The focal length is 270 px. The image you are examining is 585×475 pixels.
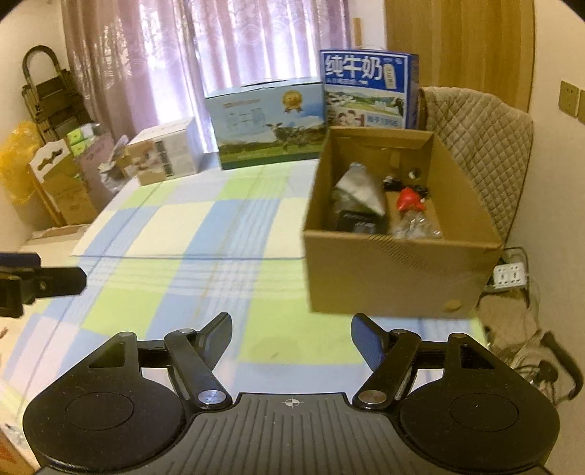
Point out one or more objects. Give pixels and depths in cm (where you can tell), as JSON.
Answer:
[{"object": "crinkled clear packet", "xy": [417, 227]}, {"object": "quilted chair", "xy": [479, 145], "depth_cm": 60.7}, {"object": "power strip", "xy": [510, 275], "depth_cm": 62.0}, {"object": "open brown cardboard box", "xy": [398, 270], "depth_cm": 26.5}, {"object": "checked tablecloth", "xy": [205, 234], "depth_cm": 49.4}, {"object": "white carton", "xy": [164, 151], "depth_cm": 62.3}]

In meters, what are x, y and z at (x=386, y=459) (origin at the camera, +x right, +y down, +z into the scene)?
(0.018, 0.038, 0.038)

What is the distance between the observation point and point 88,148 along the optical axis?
1011 mm

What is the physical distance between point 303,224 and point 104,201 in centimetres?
132.0

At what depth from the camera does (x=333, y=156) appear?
1.740 feet

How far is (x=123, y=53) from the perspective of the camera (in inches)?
43.70

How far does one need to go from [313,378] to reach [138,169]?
2.238ft

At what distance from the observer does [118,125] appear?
1459mm

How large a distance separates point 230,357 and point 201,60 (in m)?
1.568

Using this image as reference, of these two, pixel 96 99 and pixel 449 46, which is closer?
pixel 449 46

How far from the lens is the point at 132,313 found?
1.208 ft

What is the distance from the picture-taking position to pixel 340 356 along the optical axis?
29.7cm

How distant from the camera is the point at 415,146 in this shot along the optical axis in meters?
0.468

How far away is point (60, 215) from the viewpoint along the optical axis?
1076 millimetres

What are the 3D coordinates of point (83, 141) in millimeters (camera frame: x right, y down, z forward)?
(-1155, -619, 1102)

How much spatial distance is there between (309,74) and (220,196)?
1110 mm

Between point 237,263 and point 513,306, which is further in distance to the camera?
point 513,306
